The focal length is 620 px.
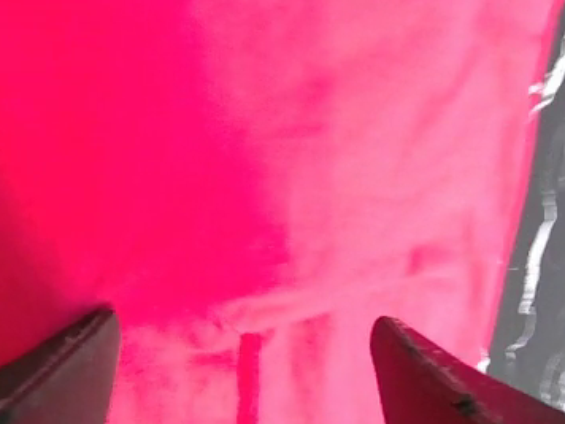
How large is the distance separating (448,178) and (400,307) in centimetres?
4.7

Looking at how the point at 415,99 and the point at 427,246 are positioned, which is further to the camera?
the point at 427,246

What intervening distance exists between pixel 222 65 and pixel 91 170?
40 millimetres

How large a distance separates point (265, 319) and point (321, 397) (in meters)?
0.04

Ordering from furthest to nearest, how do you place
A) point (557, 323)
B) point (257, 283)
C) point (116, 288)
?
point (557, 323)
point (257, 283)
point (116, 288)

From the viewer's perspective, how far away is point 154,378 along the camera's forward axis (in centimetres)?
16.2

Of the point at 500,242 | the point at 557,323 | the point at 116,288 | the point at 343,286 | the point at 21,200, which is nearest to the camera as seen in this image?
the point at 21,200

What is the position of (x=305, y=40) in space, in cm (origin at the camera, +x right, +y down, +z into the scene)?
(0.6, -4.3, 16.0)

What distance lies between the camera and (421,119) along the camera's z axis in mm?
196

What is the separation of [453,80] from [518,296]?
14.0 centimetres

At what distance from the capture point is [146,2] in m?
0.13

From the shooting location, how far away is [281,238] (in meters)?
0.17

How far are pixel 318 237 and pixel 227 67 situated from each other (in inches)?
2.32

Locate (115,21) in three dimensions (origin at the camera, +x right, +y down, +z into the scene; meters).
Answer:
(-0.034, -0.039, 0.127)

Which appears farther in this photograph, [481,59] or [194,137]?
[481,59]

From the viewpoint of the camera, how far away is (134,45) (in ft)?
0.43

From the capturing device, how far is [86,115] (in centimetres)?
12.9

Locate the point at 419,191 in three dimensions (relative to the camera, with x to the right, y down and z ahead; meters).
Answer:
(0.045, -0.007, 0.206)

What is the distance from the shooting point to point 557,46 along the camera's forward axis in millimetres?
249

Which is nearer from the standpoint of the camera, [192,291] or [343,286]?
[192,291]

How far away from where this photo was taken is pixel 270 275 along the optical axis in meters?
0.17

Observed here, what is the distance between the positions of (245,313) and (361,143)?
0.06 meters

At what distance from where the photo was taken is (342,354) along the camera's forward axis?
205 mm
